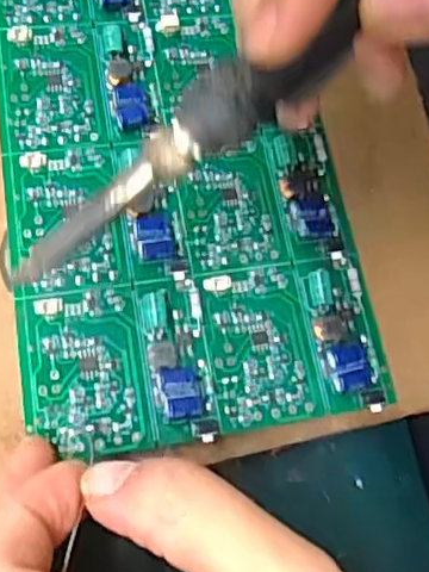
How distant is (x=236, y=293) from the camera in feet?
0.714

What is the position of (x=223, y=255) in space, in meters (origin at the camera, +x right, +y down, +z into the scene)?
(0.002, -0.010, 0.219)

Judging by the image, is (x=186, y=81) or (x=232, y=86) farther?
(x=186, y=81)

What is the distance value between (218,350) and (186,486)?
58mm

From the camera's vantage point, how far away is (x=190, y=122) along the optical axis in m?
0.160

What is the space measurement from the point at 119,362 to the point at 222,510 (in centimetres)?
6.0

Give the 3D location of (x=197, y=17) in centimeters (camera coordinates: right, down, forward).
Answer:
(-0.6, -9.4, 23.4)

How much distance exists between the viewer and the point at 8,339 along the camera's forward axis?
210 mm

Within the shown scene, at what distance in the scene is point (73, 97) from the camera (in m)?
0.218

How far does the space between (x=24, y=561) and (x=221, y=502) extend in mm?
41

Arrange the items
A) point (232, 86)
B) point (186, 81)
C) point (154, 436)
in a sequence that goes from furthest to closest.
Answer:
point (186, 81) → point (154, 436) → point (232, 86)

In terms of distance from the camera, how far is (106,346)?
0.676ft

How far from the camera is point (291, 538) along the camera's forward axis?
16.1cm

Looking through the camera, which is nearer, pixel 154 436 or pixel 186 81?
pixel 154 436

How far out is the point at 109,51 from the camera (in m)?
0.219

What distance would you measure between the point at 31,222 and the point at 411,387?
12.9 cm

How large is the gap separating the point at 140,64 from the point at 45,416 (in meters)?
0.112

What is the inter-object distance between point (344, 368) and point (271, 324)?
0.078 ft

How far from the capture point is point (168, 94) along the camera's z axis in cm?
22.6

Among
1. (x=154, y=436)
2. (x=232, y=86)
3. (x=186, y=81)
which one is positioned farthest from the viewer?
(x=186, y=81)

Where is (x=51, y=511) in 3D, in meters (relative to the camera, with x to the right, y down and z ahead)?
(-0.036, 0.048, 0.162)

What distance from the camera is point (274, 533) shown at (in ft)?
0.525
